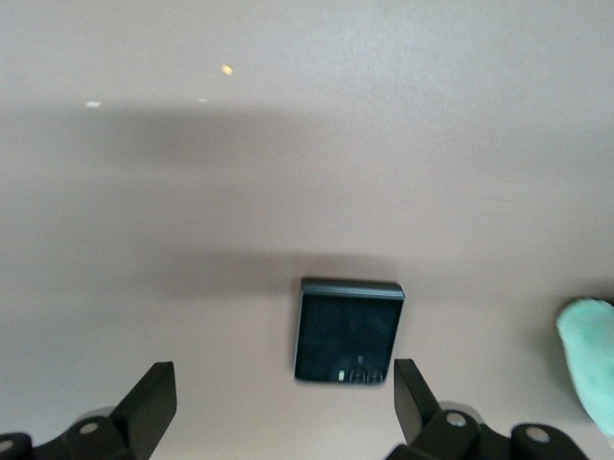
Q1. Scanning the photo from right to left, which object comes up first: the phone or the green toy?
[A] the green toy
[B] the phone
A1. [A]

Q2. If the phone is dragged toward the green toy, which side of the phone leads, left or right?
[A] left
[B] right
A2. [B]

